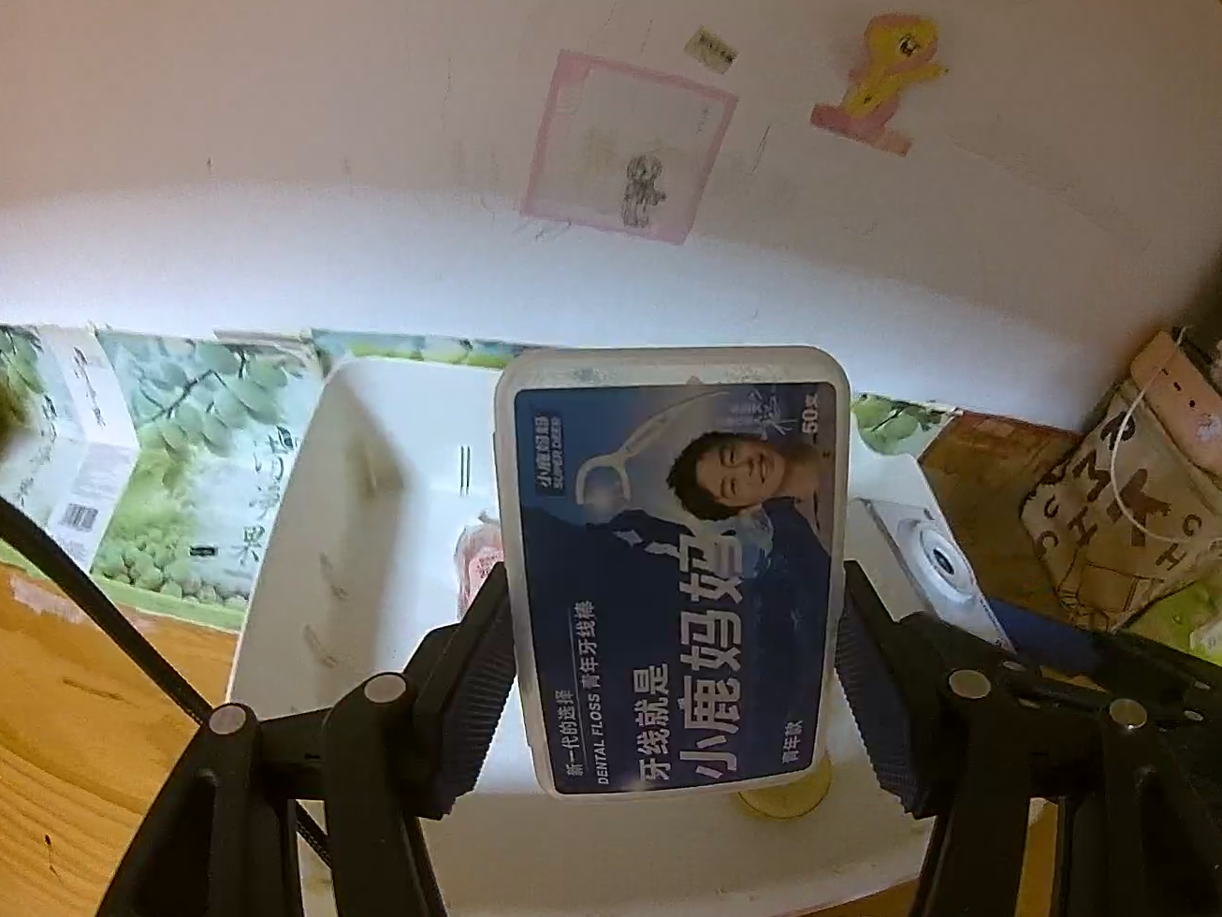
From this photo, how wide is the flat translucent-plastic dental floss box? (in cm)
Roughly 5.8 cm.

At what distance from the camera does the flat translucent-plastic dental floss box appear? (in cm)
Estimated at 9.2 cm.

